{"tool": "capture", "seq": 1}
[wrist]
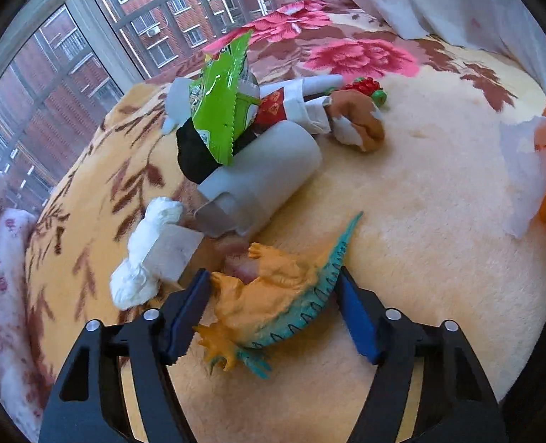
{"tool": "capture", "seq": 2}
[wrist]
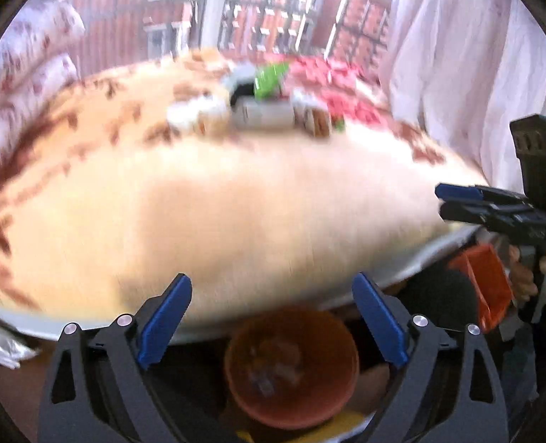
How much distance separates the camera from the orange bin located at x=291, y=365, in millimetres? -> ~469 mm.
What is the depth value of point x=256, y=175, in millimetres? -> ~209 mm.
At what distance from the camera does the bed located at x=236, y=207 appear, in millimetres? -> ~177 mm.
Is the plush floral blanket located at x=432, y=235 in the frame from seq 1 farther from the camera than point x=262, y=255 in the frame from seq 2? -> No.
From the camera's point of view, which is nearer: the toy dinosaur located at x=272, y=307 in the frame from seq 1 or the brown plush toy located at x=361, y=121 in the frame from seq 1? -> The toy dinosaur.
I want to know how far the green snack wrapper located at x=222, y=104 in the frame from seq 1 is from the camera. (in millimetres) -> ~105 mm.
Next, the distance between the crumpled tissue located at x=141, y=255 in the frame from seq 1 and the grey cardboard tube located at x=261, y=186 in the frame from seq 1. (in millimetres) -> ~92 mm.
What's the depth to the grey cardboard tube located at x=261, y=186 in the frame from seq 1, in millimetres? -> ~126 mm.
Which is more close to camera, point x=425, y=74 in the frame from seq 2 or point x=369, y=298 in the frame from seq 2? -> Point x=369, y=298 in the frame from seq 2.
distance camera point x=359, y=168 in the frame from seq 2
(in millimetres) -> ~258 mm.
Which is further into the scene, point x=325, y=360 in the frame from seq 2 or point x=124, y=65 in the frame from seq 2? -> Point x=124, y=65 in the frame from seq 2.
